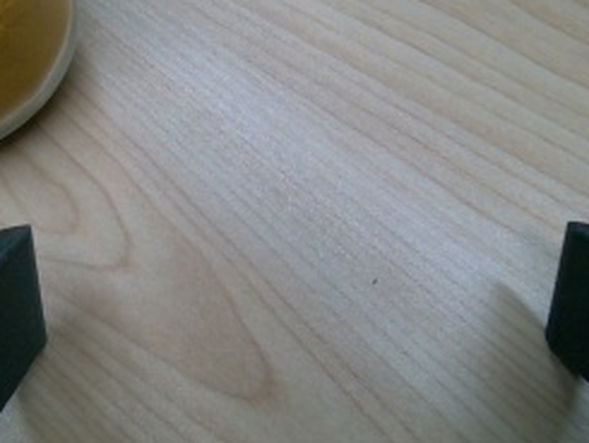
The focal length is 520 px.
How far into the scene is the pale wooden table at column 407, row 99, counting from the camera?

5.1 inches.

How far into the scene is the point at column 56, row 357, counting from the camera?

3.9 inches.

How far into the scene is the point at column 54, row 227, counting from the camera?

4.3 inches.

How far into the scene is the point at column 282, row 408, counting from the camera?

3.9 inches.

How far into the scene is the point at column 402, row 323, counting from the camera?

4.2 inches.

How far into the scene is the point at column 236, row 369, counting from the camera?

3.9 inches.

